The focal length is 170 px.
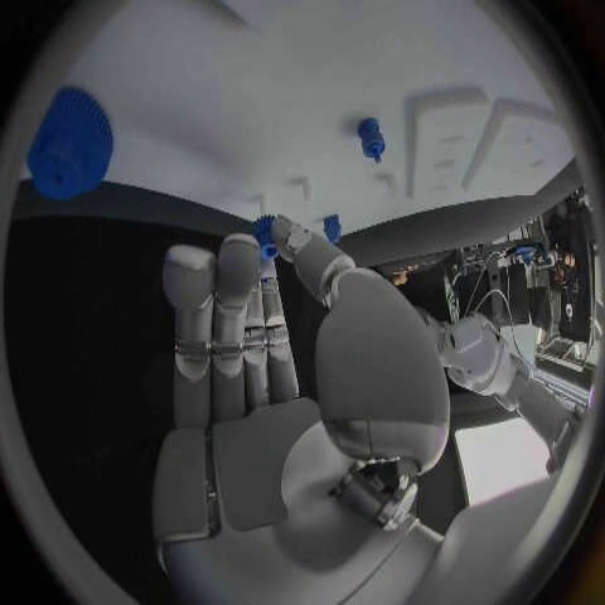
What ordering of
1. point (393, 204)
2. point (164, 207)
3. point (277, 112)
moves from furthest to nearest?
point (393, 204), point (164, 207), point (277, 112)

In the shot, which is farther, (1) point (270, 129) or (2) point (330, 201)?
(2) point (330, 201)

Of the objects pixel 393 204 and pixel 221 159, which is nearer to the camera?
pixel 221 159

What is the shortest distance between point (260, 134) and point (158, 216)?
0.432 feet

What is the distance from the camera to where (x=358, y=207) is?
175mm

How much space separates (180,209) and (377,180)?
0.613 feet

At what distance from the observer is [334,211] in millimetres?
180

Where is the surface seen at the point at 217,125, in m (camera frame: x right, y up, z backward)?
(-0.043, 0.076, -0.066)

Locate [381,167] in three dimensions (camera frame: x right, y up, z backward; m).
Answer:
(0.067, 0.087, -0.111)

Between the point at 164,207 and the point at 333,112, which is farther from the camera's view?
the point at 164,207

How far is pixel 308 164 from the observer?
10.8cm

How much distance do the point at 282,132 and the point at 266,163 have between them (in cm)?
2.5

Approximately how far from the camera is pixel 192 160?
0.083 m

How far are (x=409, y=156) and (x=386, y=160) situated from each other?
1.9cm

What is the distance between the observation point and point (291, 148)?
9.3 centimetres

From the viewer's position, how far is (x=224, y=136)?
7.5 cm

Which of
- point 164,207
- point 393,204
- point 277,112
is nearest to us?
point 277,112

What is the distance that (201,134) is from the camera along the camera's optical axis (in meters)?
0.068

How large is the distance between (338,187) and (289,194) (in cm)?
4.5

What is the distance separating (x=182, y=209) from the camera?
0.136 m

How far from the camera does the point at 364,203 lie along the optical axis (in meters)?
0.168

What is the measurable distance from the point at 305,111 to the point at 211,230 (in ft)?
0.530

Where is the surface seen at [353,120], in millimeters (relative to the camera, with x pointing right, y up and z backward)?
(32, 84, -74)
